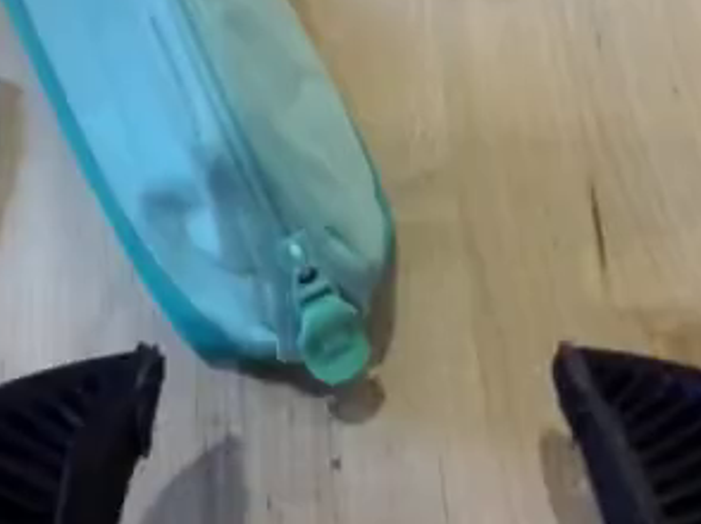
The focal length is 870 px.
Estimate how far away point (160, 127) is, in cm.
24.5
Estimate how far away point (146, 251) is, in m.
0.271
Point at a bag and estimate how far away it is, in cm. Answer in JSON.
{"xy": [213, 136], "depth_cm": 22.4}
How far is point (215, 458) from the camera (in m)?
0.275
